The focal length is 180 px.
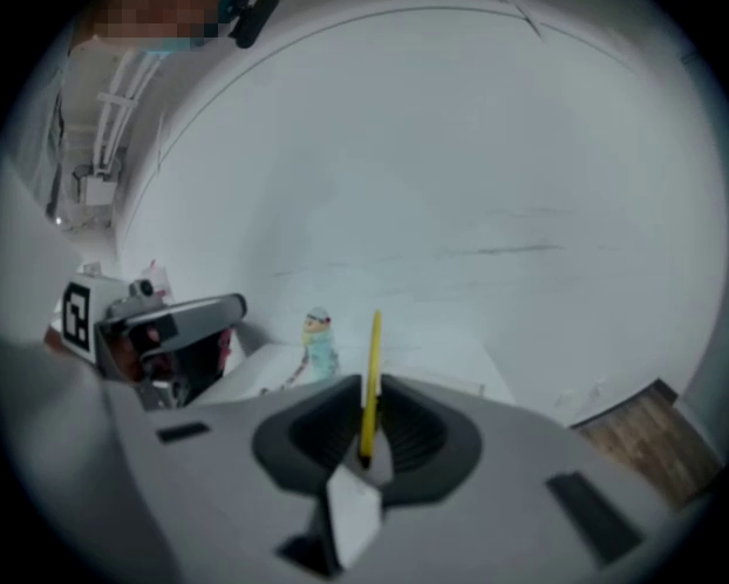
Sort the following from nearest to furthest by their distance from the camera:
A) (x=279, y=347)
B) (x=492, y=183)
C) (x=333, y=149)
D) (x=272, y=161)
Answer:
(x=492, y=183) < (x=333, y=149) < (x=272, y=161) < (x=279, y=347)

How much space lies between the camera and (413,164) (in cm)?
42.1

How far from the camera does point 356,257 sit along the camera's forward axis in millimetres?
550

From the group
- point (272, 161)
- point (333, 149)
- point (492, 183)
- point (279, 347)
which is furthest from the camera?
point (279, 347)

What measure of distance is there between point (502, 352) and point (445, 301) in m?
0.29

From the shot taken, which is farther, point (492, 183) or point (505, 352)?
point (505, 352)

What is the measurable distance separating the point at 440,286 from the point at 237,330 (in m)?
0.99

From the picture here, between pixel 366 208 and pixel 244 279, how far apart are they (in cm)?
62.8

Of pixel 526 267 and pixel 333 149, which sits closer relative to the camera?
pixel 526 267

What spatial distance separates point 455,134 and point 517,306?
1.788 feet

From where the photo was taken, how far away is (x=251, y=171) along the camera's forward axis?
550mm

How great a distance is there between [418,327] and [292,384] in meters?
0.44

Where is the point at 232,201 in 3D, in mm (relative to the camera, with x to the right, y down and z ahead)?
(-576, -393, 613)

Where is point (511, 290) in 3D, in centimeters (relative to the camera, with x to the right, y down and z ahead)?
(44.4, -0.4, 44.0)

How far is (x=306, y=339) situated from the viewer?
16.82 inches

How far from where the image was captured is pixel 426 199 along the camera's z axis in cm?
44.3

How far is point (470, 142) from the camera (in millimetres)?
353

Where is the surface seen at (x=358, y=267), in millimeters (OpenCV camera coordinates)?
(-21, -77, 559)

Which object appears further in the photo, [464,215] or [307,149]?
[307,149]

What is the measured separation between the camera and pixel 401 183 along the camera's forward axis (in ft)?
1.47

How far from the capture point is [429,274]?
1.650ft

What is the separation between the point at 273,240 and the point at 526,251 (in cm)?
85.0

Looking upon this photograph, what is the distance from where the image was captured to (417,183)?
435 mm
